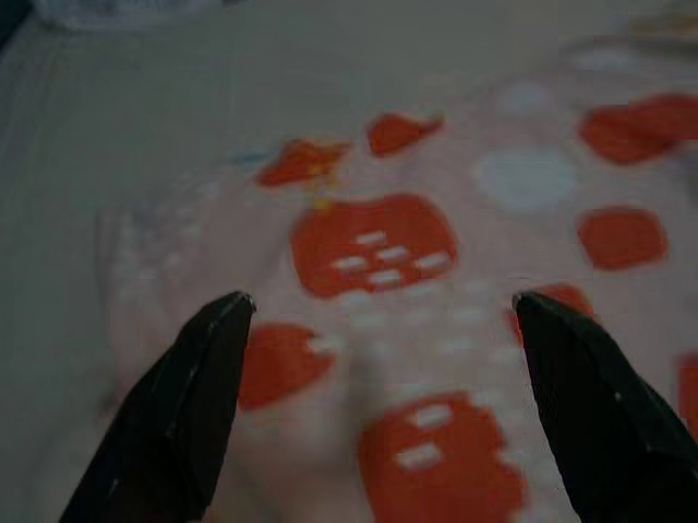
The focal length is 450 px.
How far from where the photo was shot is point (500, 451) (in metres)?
0.198

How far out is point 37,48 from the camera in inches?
26.97

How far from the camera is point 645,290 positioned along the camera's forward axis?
0.246 metres

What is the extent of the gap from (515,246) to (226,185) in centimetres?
19.7

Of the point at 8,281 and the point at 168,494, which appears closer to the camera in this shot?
the point at 168,494

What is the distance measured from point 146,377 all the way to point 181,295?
18.8 centimetres

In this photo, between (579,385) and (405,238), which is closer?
(579,385)

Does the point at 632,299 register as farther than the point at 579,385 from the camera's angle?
Yes

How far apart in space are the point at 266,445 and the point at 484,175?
0.197 metres

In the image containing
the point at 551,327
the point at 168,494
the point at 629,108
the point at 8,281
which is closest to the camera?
the point at 168,494

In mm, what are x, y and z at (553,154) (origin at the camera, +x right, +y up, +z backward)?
(121, 68, -281)

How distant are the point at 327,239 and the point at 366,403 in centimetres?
9.4

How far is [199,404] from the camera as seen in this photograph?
75mm

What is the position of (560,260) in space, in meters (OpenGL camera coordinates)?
(0.112, 0.001, -0.250)

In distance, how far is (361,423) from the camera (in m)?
0.201

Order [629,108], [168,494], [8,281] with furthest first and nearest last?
[8,281]
[629,108]
[168,494]

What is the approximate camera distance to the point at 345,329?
223 millimetres

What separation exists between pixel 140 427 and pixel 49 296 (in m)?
0.478

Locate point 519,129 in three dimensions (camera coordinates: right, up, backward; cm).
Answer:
(10.6, 8.9, -29.7)

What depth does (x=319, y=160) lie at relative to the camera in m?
0.305

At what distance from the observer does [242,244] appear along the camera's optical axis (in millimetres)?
263

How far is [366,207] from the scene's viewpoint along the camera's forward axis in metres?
0.270

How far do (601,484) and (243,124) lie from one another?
56.5 centimetres
